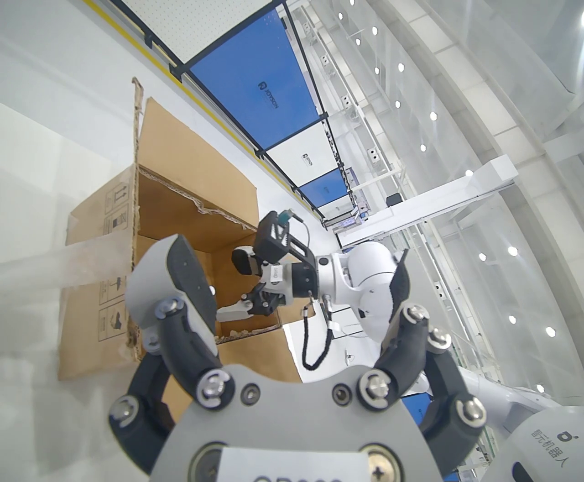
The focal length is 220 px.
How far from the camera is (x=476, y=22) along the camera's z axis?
3.776 metres

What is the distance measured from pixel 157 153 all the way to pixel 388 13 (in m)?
8.266

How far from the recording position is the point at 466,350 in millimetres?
5565

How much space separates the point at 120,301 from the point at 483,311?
24.911 ft

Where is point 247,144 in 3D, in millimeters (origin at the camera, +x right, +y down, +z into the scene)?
(-634, -1264, 2817)

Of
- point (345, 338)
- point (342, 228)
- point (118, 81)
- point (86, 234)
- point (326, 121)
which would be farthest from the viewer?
point (342, 228)

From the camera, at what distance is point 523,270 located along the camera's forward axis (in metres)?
4.771

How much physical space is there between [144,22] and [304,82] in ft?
4.790

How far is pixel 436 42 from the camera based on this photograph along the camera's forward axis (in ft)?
15.820

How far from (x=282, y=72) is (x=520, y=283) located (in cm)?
676.4

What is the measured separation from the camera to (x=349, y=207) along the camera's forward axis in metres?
5.351

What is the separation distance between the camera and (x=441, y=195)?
197.41 inches

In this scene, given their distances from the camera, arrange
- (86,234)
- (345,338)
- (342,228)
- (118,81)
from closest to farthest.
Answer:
(86,234), (118,81), (345,338), (342,228)

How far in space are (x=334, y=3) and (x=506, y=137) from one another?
638.2cm

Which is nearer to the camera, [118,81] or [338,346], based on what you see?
[118,81]

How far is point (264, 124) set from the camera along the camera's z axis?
262.5 cm

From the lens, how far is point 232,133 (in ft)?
8.175

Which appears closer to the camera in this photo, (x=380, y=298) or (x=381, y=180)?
(x=380, y=298)

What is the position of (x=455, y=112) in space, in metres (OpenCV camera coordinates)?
(3.833, -3.125, 5.019)

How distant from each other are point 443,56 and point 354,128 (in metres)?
2.543

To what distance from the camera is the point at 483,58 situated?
13.555 feet

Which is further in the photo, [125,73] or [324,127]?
[324,127]

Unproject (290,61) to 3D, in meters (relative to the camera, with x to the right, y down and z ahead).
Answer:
(-0.064, -1.726, 2.030)
